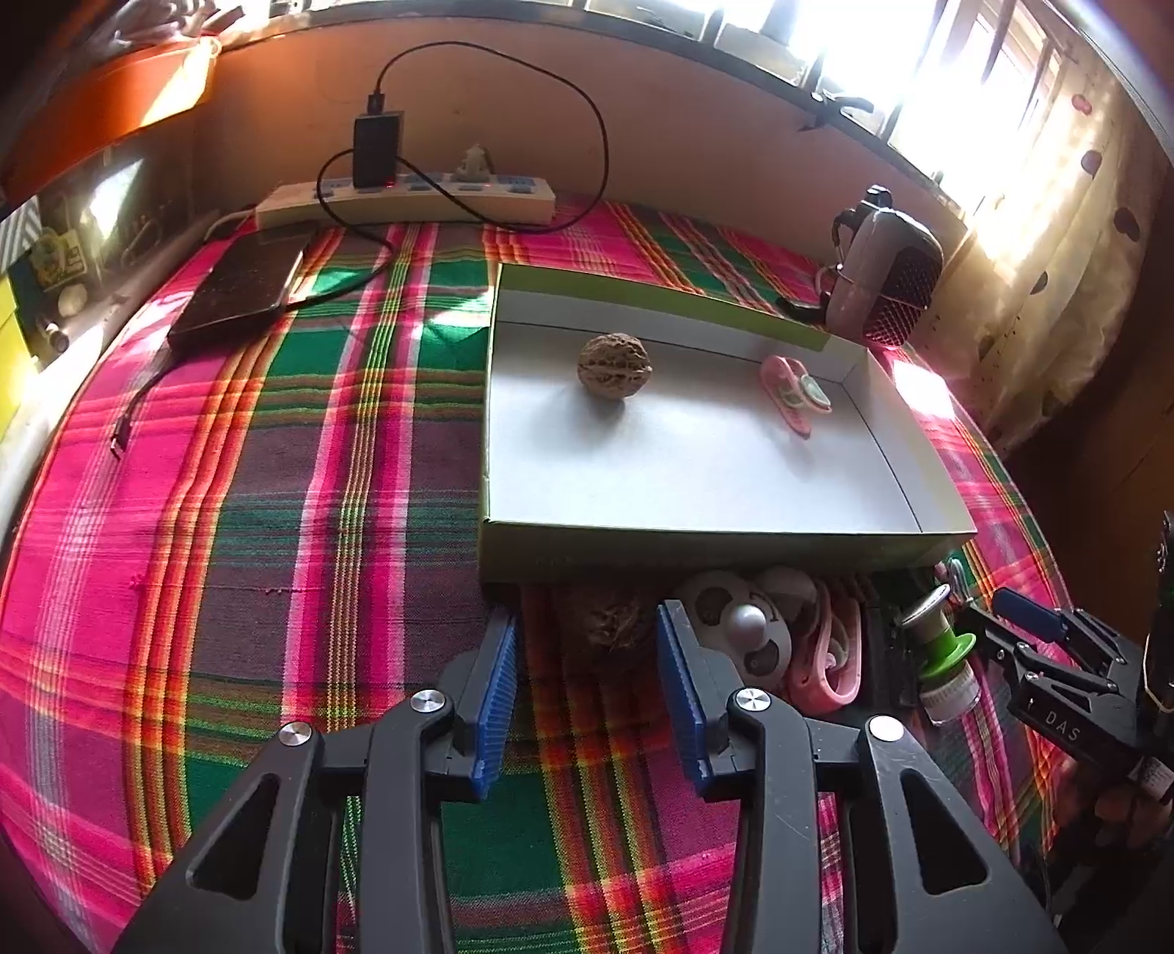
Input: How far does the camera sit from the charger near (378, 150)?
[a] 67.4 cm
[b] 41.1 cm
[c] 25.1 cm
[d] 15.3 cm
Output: c
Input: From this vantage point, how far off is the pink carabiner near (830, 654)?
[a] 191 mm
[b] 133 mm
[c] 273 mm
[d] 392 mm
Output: b
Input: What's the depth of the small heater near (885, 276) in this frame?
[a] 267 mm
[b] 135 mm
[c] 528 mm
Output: a
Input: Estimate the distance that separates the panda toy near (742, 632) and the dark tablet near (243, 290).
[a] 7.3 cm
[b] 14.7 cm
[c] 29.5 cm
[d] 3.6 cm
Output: c
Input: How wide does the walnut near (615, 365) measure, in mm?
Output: 31 mm
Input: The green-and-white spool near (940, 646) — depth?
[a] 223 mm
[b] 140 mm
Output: b
